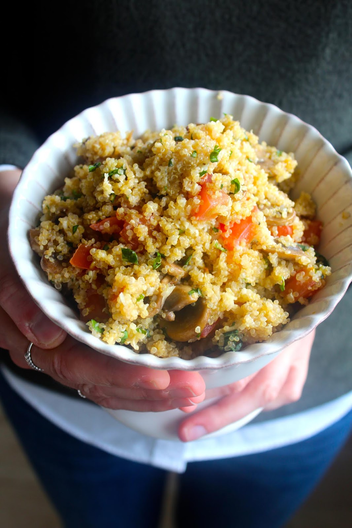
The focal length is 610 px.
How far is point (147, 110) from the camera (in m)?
0.352
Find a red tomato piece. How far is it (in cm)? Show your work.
Location: (301, 285)
Edge pixels: (285, 285), (319, 287)
Size in pixels = sqrt((319 - 285)^2 + (287 - 285)^2) = 34 px
Real size: about 1.7 cm
Distance from the camera = focal length * real size / size in pixels = 610 * 1.7 / 34 = 30.5 cm
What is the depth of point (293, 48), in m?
0.394
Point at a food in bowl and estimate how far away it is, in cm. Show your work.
Location: (182, 239)
Edge pixels: (31, 231), (325, 260)
Size in pixels = sqrt((325 - 31)^2 + (260 - 231)^2) = 295 px
Real size: about 14.3 cm
Distance from the camera = focal length * real size / size in pixels = 610 * 14.3 / 295 = 29.6 cm
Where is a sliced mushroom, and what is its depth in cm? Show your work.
Location: (188, 321)
Edge pixels: (169, 337), (207, 307)
Size in pixels = sqrt((207 - 169)^2 + (337 - 307)^2) = 48 px
Real size: about 2.3 cm
Distance from the camera = focal length * real size / size in pixels = 610 * 2.3 / 48 = 29.2 cm
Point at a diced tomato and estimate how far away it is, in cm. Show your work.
Location: (209, 202)
Edge pixels: (205, 219), (210, 175)
Size in pixels = sqrt((210 - 205)^2 + (219 - 175)^2) = 44 px
Real size: about 2.1 cm
Distance from the camera = focal length * real size / size in pixels = 610 * 2.1 / 44 = 29.1 cm
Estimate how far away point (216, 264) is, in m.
0.294
